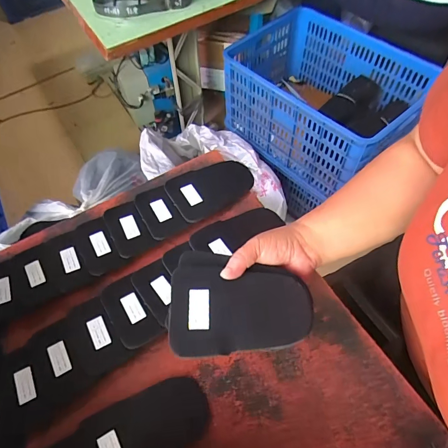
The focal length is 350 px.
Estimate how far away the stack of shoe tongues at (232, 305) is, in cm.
36.9
